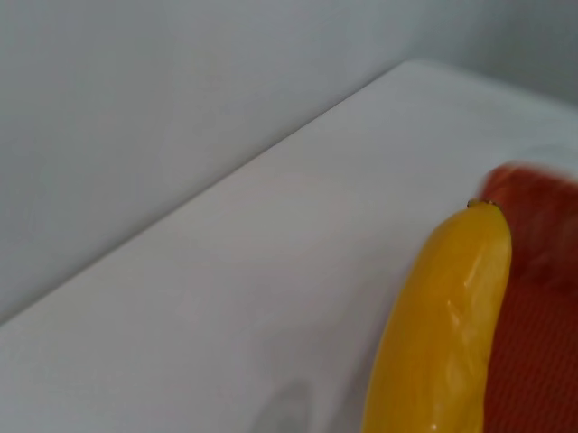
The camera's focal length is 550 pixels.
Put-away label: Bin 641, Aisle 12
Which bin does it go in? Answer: Bin 641
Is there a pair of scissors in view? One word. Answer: No
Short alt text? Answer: Yellow fruit-like object beside a red container
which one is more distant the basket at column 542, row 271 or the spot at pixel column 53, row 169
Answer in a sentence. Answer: From the camera's viewpoint, the farther of the basket at column 542, row 271 and the spot at pixel column 53, row 169 is the basket at column 542, row 271.
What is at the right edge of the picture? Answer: It is a red container with a ribbed or woven texture.
